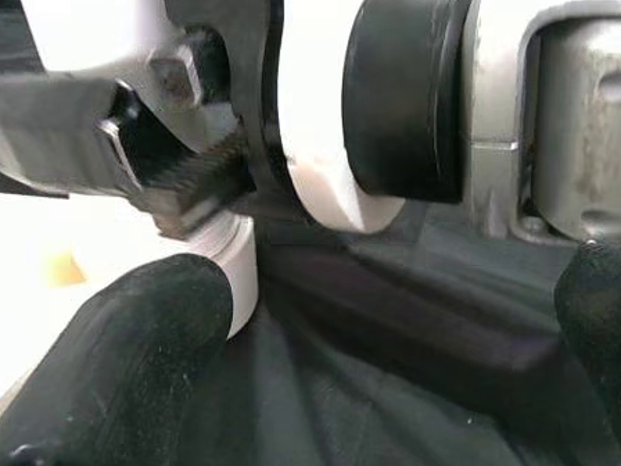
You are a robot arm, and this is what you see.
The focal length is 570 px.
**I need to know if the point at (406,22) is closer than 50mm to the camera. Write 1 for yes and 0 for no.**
0

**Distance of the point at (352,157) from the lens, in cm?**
The point at (352,157) sits about 9.6cm away.

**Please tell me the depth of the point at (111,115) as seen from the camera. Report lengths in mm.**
Estimated at 96mm.

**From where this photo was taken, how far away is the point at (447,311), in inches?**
I'd estimate 7.8in.

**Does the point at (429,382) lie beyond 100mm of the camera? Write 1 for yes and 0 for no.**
1

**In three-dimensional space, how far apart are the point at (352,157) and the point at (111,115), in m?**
0.041m

